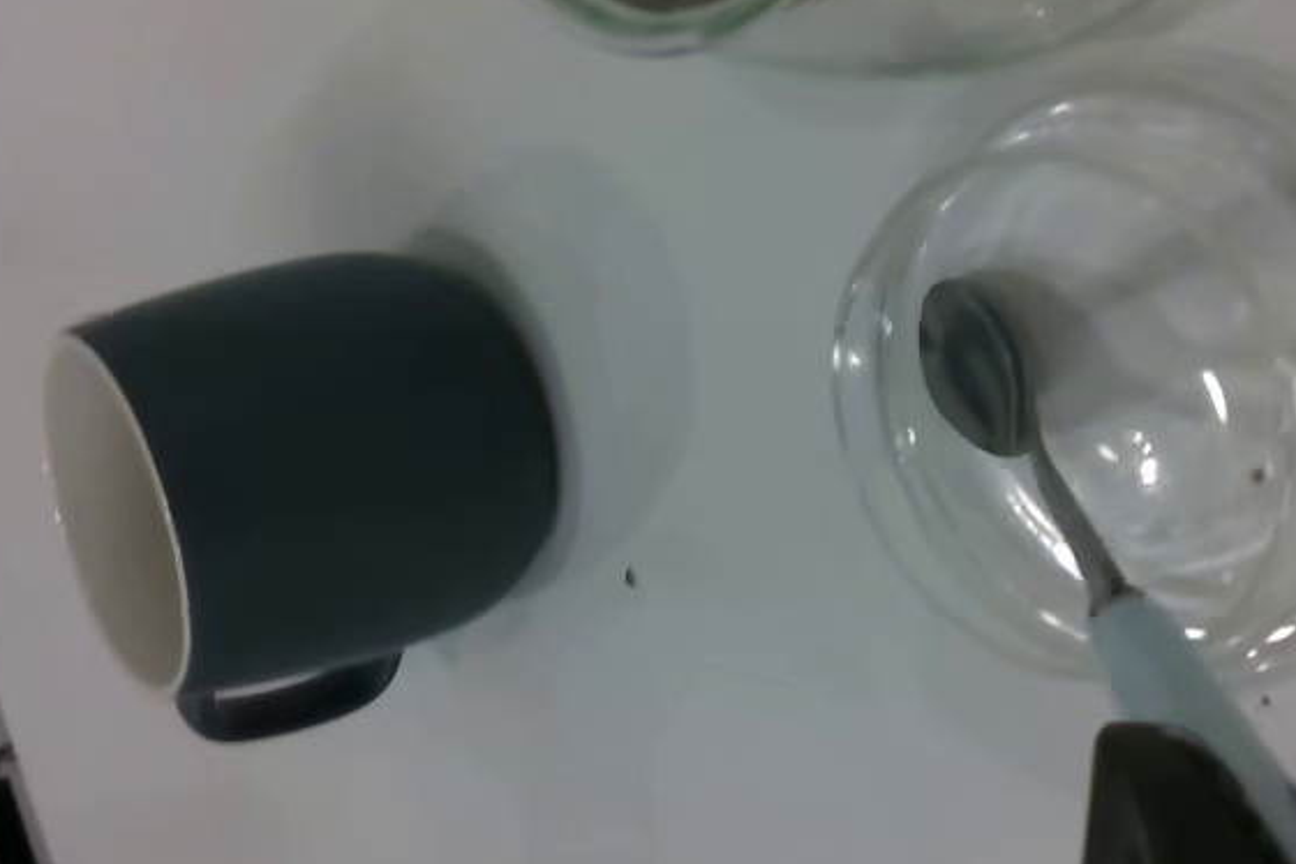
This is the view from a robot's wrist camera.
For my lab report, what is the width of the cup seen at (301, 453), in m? Roughly 0.111 metres.
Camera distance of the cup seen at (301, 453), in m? Roughly 0.276 metres.
